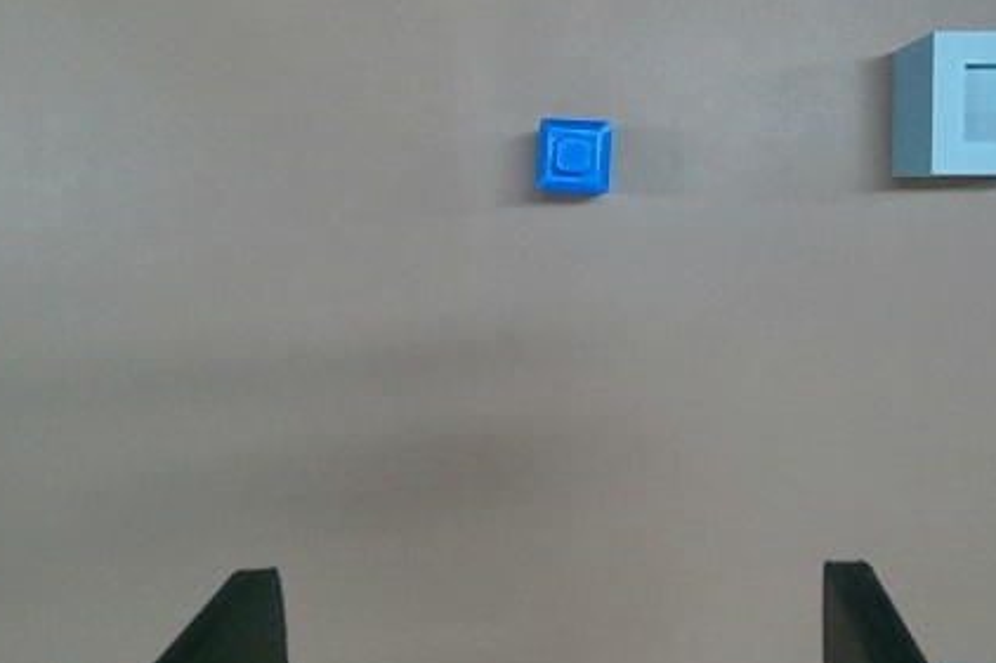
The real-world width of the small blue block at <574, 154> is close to 0.045 m.
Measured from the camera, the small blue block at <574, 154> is 0.576 m away.
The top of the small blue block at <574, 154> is 0.073 m above the table.
